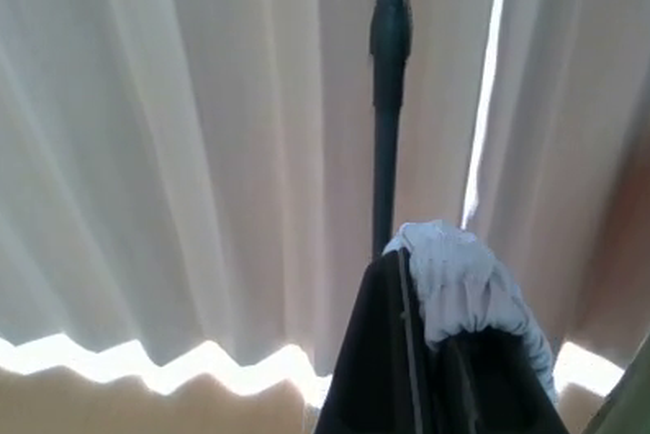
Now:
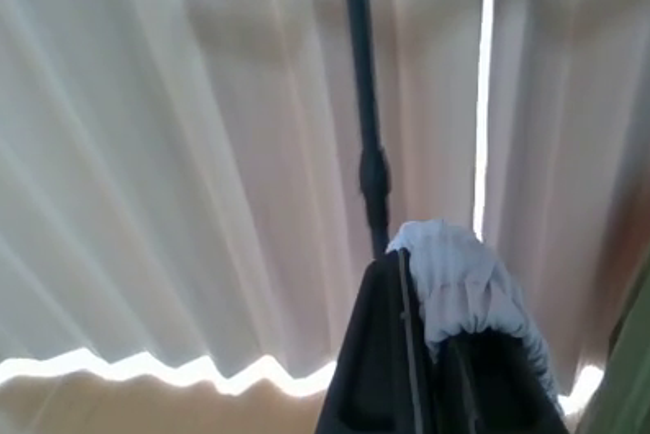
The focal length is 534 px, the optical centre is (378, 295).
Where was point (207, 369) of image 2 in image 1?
[135, 355]
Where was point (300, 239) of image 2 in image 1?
[260, 187]
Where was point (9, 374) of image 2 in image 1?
out of view
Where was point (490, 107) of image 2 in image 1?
[497, 18]
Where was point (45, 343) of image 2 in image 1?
out of view
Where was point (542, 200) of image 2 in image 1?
[541, 144]
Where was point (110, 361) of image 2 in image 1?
[15, 343]
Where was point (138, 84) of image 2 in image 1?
out of view
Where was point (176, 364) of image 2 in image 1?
[97, 348]
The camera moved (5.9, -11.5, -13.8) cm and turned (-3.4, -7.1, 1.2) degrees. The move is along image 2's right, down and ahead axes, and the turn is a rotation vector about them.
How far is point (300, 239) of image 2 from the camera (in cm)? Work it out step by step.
Same point in image 1: (260, 187)
Lens distortion: small
Without the rotation = (260, 187) rotated by (3.4, 7.1, -1.2) degrees = (324, 158)
Disparity in y = 158 - 239 = -81 px
Pixels from centre = 158 - 295 = -137 px
Depth = (focal length * move down - pixels from centre * move ahead) / disparity = (534 * (-11.5) - (-137) * (-13.8)) / (-81) = (-6141 - 1890.6) / (-81) = -8031.6 / (-81) = 99.2 cm
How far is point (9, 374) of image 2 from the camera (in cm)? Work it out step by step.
Same point in image 1: out of view, so can't triangulate
Depth ≈ 142.6 cm
